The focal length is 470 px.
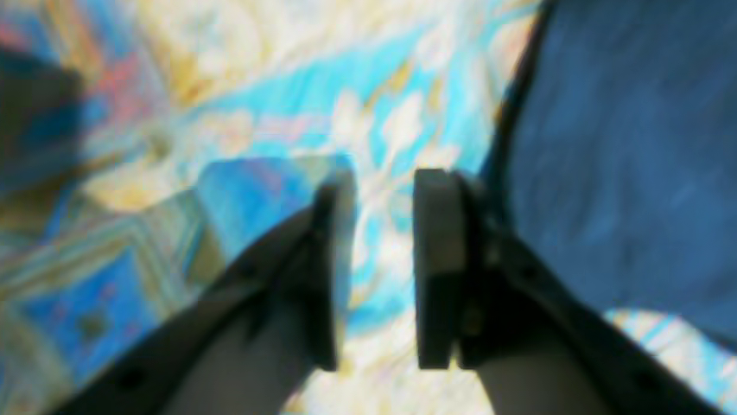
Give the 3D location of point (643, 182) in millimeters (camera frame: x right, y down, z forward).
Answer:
(115, -10, 190)

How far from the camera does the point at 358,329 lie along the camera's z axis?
16.4 cm

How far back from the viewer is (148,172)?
133 mm

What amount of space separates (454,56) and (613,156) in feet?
0.267

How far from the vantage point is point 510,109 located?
0.538 feet

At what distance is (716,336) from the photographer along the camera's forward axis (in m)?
0.222

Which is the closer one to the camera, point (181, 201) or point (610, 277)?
point (181, 201)

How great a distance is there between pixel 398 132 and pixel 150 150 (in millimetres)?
72

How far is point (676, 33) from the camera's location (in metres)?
0.180

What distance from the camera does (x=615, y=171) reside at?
18.5 cm

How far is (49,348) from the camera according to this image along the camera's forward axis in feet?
0.445

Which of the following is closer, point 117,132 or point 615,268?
point 117,132

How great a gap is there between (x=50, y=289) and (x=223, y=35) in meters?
0.084

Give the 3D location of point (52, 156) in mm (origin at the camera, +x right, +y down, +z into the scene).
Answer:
(-81, -13, 126)

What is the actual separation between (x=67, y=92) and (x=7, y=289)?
0.181 ft

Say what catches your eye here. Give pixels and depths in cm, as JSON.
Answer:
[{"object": "t-shirt", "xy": [720, 137], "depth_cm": 19.7}, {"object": "table", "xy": [228, 18], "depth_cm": 13.2}]

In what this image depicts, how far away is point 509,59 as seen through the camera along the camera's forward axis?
0.524ft

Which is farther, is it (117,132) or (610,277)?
(610,277)
